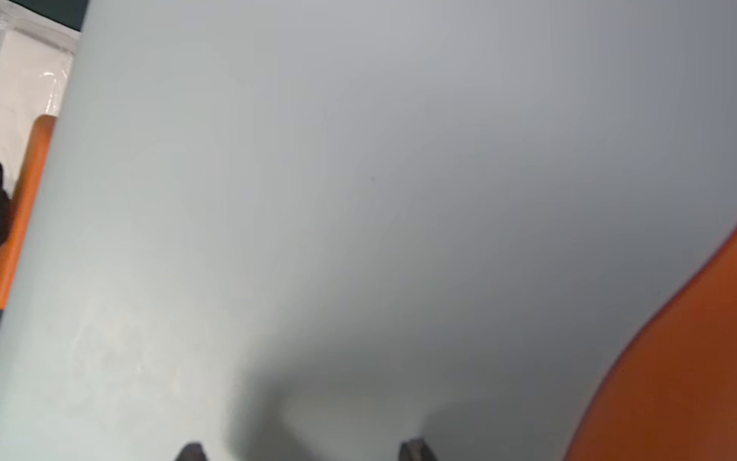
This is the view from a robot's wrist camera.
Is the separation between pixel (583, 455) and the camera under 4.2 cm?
No
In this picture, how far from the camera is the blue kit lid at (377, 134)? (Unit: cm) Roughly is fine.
10 cm
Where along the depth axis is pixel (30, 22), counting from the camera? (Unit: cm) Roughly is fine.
26 cm
